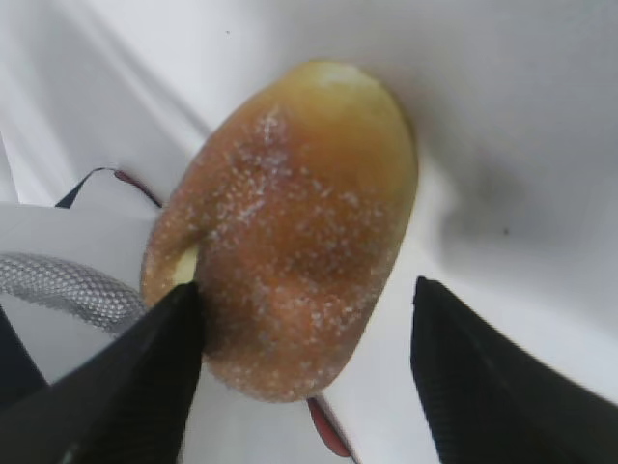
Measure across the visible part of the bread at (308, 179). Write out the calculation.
Real size: about 8.6 cm
Edge pixels: (212, 372), (362, 71)
Apparent size = sqrt((362 - 212)^2 + (372 - 71)^2) = 336 px
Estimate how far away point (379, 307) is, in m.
0.180
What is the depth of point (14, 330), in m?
0.176
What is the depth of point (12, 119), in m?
0.421
